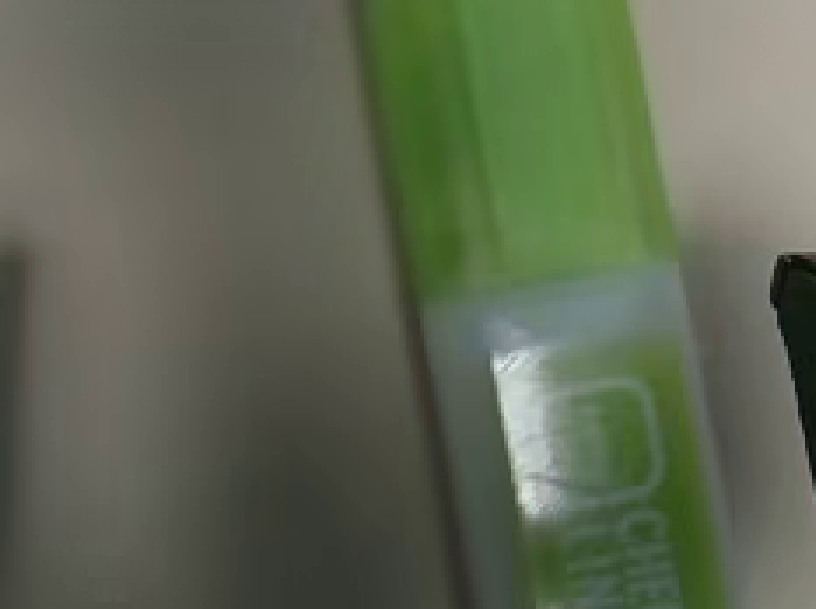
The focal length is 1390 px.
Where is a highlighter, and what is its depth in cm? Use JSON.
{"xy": [569, 439], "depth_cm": 13.5}
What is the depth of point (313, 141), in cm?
14.0
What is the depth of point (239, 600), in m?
0.139
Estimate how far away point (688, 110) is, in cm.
14.0
